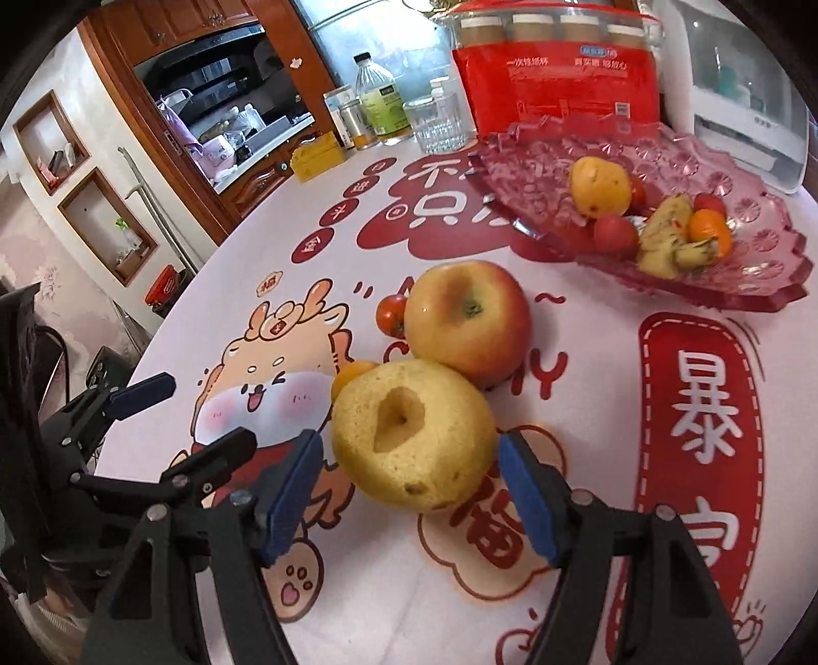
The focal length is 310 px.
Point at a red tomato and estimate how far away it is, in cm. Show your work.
Location: (390, 310)
Opposite edges: (389, 336), (391, 294)
Size in the image = sqrt((391 - 389)**2 + (336 - 294)**2) = 42 px
Physical size ~ 2.8 cm
Distance = focal length * physical size / size in the image = 310 * 2.8 / 42 = 20.7 cm
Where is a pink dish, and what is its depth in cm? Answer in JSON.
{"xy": [521, 167], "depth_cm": 21.9}
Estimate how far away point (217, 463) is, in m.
0.11
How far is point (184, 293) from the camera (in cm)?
44.8
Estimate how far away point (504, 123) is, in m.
0.33
